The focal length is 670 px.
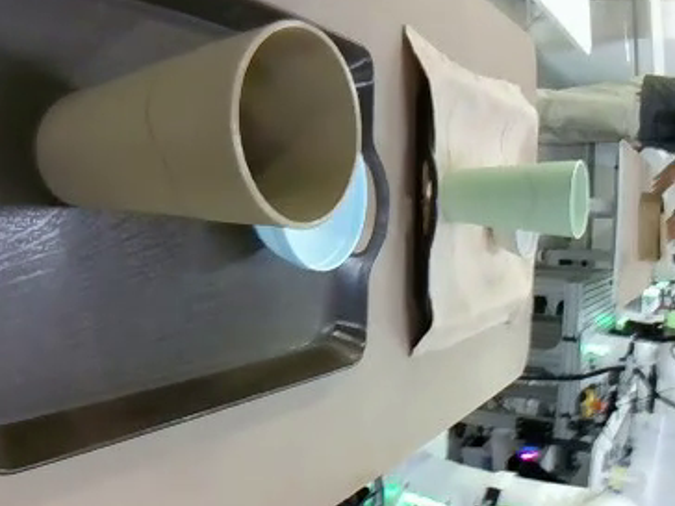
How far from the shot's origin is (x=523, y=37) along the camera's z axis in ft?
3.462

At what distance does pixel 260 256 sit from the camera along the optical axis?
1.674ft

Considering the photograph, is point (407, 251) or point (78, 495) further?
point (407, 251)

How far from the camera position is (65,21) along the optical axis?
35.0 cm

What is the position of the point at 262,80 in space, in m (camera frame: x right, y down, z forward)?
(-0.036, -0.083, 0.316)

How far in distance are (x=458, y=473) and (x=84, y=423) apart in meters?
0.810

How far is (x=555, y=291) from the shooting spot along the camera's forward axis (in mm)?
2639

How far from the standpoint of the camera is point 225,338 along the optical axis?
482 millimetres

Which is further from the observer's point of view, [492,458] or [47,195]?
[492,458]

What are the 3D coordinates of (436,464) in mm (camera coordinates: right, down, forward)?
(166, 352, 1078)

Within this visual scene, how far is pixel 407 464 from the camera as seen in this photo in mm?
1064

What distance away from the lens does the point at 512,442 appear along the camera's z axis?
3120 millimetres

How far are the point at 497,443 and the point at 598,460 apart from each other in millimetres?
875

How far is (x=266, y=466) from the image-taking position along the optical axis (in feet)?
1.752

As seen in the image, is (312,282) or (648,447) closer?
(312,282)

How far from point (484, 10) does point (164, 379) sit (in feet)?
2.321

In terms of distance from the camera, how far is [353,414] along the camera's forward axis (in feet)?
2.129

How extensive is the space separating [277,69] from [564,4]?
1249mm

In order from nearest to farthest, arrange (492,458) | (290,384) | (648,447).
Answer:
(290,384), (648,447), (492,458)

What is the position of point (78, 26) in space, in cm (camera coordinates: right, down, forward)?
(-14.9, -13.3, 35.7)

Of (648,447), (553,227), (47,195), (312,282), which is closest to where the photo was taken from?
(47,195)

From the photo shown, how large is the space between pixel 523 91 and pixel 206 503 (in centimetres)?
83.9

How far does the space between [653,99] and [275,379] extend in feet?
7.402
